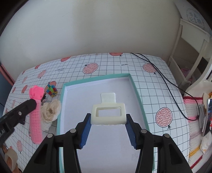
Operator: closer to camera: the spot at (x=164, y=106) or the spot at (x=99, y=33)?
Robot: The spot at (x=164, y=106)
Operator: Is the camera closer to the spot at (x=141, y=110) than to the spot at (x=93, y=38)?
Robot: Yes
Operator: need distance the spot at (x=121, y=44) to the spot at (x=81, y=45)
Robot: 23.6 cm
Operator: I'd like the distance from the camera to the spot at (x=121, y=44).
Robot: 38.8 cm
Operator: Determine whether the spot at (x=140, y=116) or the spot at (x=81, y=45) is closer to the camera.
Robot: The spot at (x=140, y=116)
